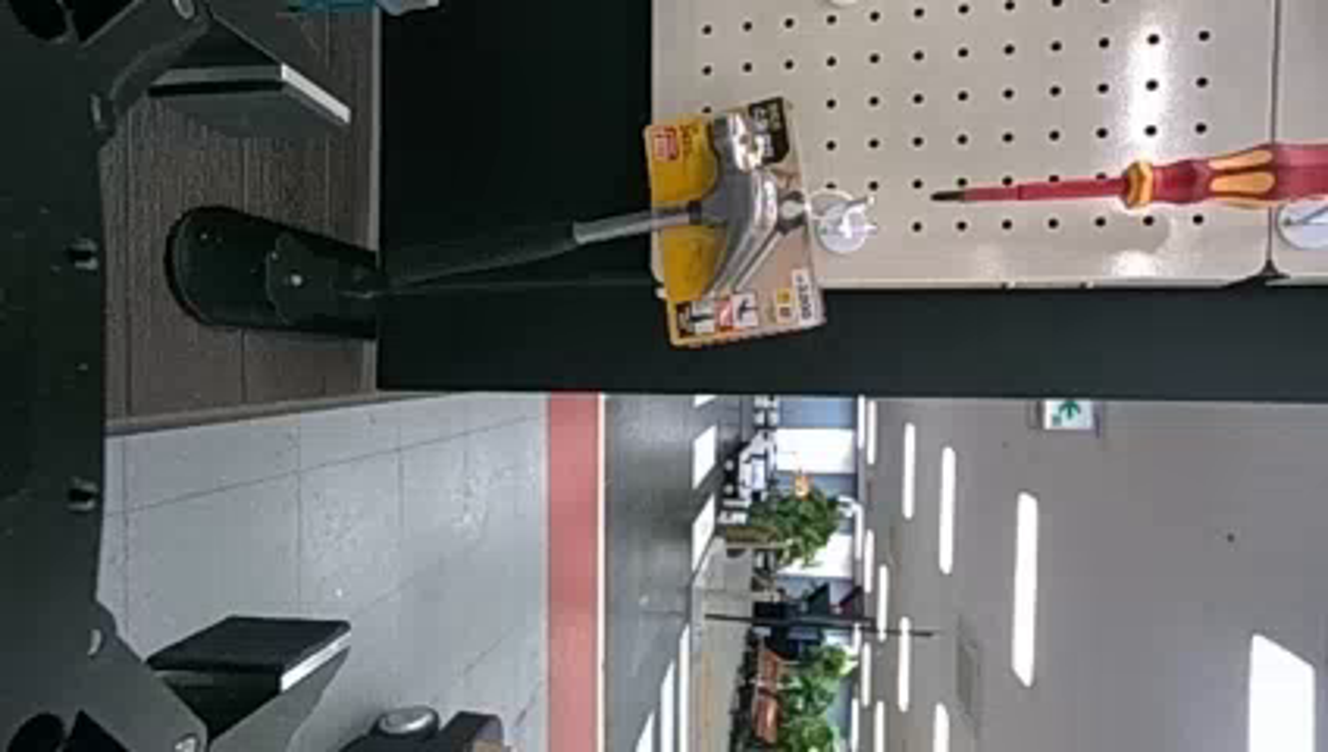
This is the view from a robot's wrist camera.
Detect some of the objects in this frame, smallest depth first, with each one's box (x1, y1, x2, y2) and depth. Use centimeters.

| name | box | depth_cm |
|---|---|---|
| red yellow screwdriver | [933, 144, 1328, 210] | 34.5 |
| white plastic hook | [808, 191, 877, 254] | 45.7 |
| white pegboard | [655, 0, 1275, 288] | 46.1 |
| green potted plant | [727, 486, 843, 567] | 581.5 |

